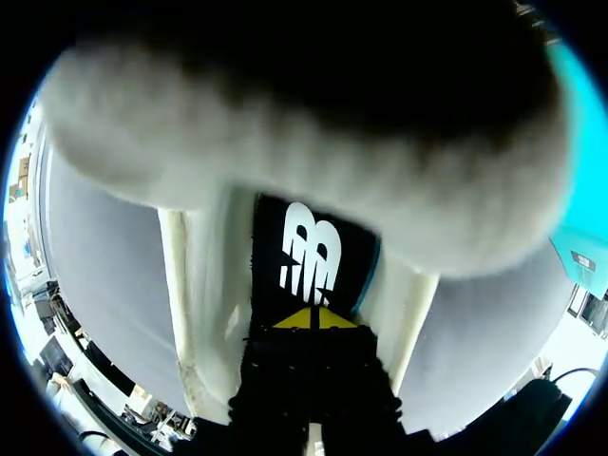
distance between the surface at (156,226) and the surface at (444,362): 32cm
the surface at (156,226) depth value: 12cm
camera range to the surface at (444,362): 16cm
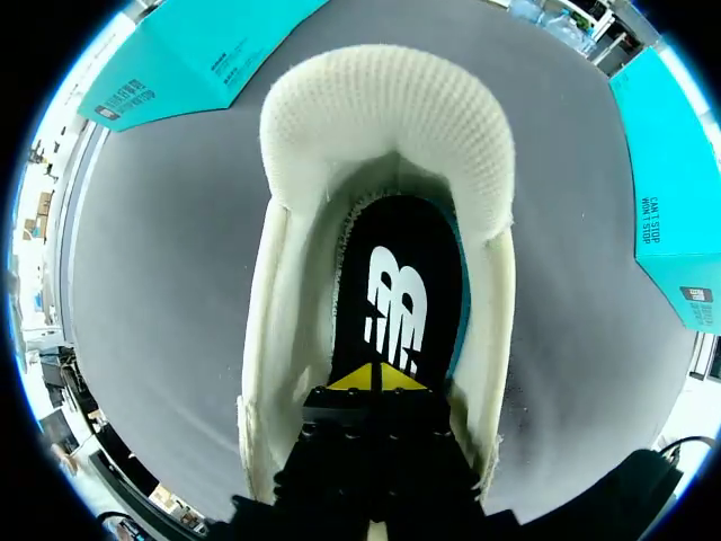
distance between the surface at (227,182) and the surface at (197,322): 11cm
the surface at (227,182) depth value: 14cm
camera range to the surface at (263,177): 14cm
